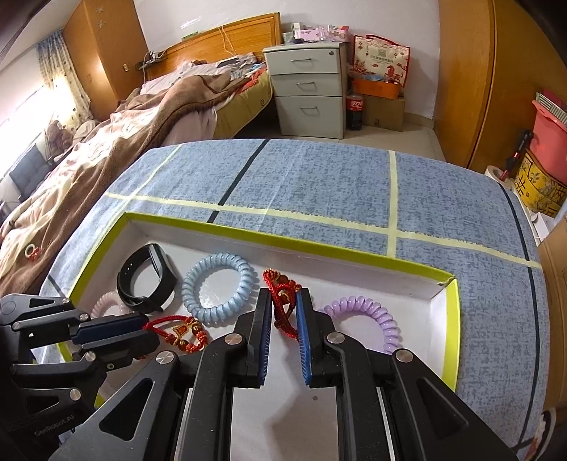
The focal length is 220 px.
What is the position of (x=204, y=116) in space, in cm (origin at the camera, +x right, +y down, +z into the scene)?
(-30.0, -44.3, 73.9)

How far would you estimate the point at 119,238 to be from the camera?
180 millimetres

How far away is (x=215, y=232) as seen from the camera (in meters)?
0.151

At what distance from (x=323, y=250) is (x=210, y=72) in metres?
1.474

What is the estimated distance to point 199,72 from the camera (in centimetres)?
116.7

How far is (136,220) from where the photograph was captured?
184 mm

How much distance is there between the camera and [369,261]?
118 mm

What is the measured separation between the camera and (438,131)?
3.557ft

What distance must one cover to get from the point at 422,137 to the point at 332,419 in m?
1.563

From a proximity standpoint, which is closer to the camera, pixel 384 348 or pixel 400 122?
pixel 384 348

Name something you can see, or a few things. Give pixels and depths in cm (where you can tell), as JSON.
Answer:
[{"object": "black wristband", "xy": [147, 279], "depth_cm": 16.4}, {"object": "light blue coil band", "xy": [218, 285]}, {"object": "purple coil band", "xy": [368, 310]}, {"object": "brown blanket", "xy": [120, 141], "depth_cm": 59.3}]

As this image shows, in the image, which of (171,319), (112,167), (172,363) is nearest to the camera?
(172,363)

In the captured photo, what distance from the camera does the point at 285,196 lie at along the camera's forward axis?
19.9 cm

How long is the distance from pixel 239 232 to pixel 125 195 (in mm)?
242

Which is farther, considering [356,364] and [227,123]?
[227,123]

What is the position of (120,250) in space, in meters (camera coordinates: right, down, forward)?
(-0.165, 0.019, 0.181)

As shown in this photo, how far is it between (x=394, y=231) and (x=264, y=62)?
1.501 metres

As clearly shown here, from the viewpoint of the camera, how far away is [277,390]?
0.102m
